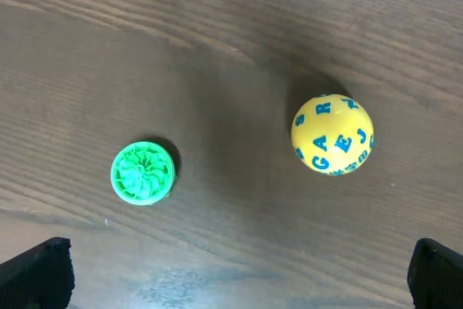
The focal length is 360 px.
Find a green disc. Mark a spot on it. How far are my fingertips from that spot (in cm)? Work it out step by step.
Where the fingertips would meet: at (232, 258), depth ≈ 9.5 cm
Green disc: at (143, 171), depth ≈ 28.8 cm
Ahead = object depth − fingertip depth = 28.8 − 9.5 = 19.3 cm
Right of the fingertips ≈ -7.4 cm
Down from the fingertips ≈ -0.2 cm
Total distance = √(ahead² + right² + down²) = √(19.3² + (-7.4)² + (-0.2)²) = 20.7 cm
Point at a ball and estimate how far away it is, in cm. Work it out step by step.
Location: (331, 134)
Edges: (291, 134), (373, 134)
Size in the image = 373 − 291 = 82 px
Real size ≈ 6.2 cm
Depth = focal length × real size / size in the image = 360 × 6.2 / 82 = 27.2 cm
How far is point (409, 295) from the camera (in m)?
0.294
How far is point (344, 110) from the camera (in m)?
0.266
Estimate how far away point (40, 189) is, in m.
0.305
